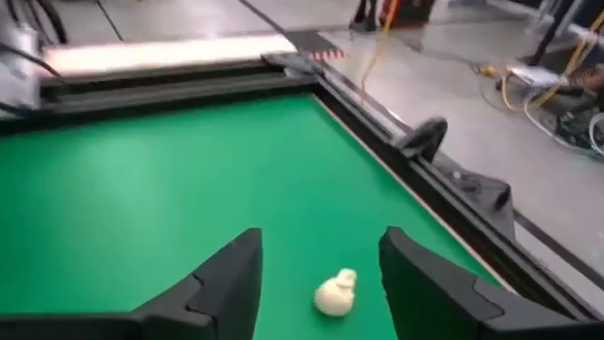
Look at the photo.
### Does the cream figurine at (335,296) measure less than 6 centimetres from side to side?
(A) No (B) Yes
(B) Yes

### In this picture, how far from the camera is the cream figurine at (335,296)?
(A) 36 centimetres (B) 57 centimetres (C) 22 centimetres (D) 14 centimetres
(C) 22 centimetres

